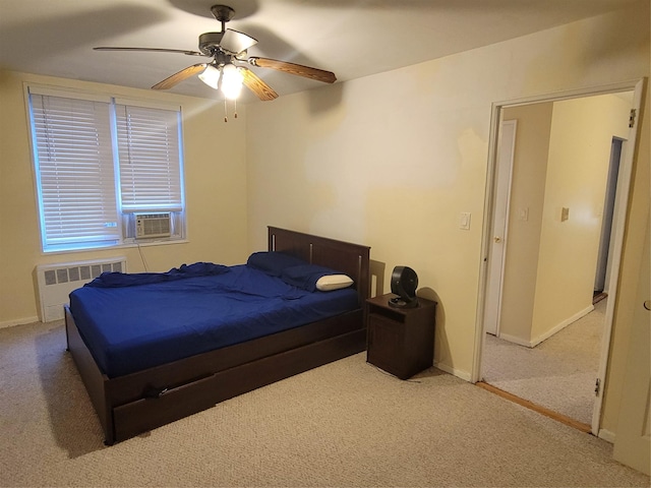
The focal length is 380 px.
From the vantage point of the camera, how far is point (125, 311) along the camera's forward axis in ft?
8.98

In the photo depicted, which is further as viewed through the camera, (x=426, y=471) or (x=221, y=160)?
(x=221, y=160)

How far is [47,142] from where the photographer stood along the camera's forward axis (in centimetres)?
383

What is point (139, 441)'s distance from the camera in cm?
222

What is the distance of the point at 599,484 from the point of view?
195cm

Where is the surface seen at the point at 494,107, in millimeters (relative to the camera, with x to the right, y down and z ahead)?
(1172, -947, 2646)

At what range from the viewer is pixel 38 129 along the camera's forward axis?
3775 mm

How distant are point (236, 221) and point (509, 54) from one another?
375 centimetres

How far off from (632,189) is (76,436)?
11.3ft

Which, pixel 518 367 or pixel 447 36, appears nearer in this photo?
pixel 447 36

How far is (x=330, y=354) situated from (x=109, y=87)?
3.58 meters

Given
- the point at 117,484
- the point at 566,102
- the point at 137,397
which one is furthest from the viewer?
the point at 566,102

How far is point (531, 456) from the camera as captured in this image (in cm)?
214

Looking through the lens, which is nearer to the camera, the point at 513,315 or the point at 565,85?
the point at 565,85

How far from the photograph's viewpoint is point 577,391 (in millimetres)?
2832

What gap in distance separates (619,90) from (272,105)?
136 inches

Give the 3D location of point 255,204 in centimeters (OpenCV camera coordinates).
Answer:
(-93, -52, 512)

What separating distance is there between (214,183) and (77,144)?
1516 millimetres

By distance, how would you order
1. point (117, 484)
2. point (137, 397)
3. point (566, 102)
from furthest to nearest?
point (566, 102)
point (137, 397)
point (117, 484)

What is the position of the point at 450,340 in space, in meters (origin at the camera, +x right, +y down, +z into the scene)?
(1.00, 0.77, 3.06)

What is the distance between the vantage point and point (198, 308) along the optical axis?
2889mm

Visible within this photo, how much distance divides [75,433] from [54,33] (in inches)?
102

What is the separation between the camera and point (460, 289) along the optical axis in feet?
9.68
